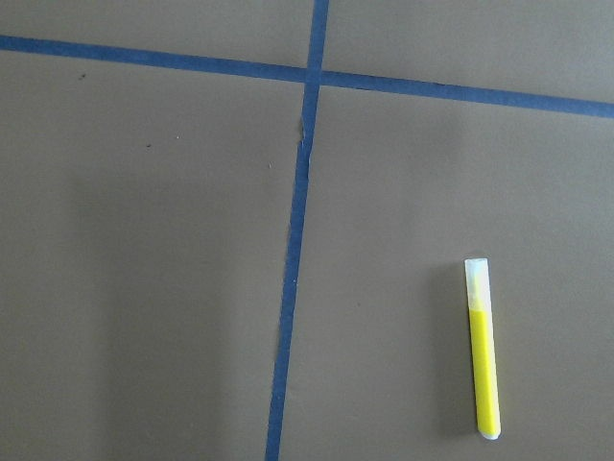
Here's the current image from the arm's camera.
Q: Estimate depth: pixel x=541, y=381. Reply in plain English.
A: The camera's distance to pixel x=541, y=381 comes out to 33.0 centimetres.
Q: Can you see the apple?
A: No
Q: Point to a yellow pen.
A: x=482, y=349
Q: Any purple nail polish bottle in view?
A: No
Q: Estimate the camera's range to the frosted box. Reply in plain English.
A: There isn't a frosted box in this view.
